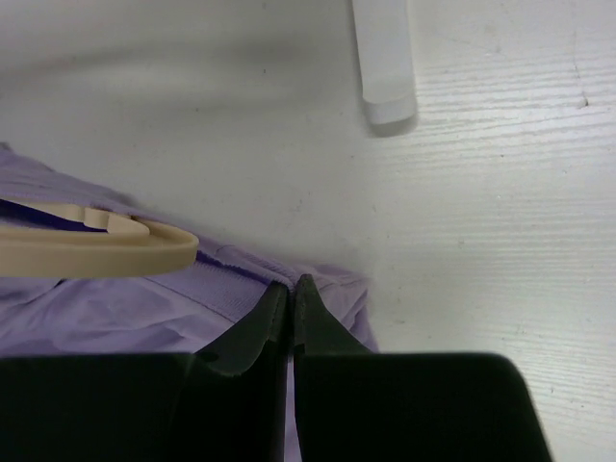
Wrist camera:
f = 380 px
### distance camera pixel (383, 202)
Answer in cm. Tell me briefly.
Looks like 24 cm.

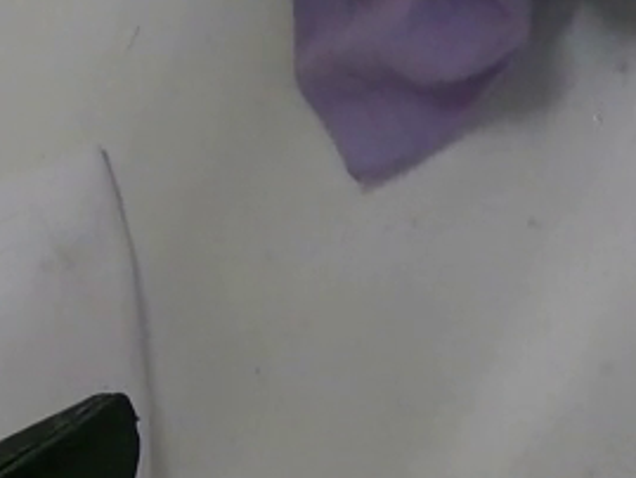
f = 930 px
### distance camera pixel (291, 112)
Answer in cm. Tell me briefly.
Looks like 27 cm.

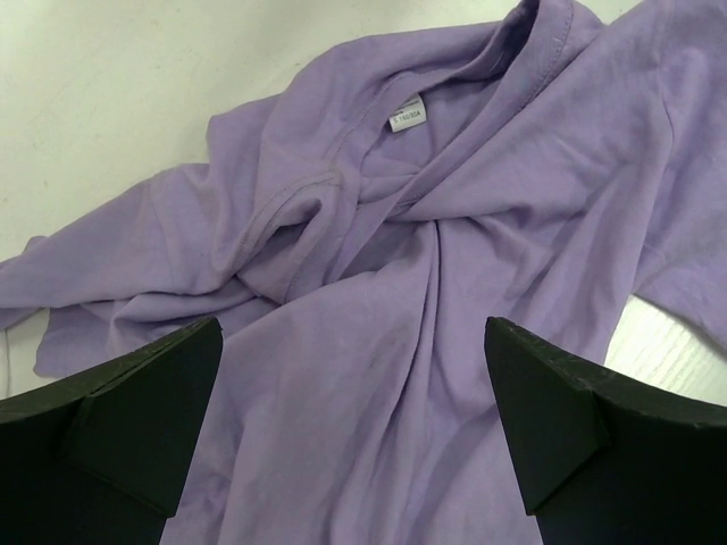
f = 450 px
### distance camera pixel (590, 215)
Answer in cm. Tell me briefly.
Looks like 24 cm.

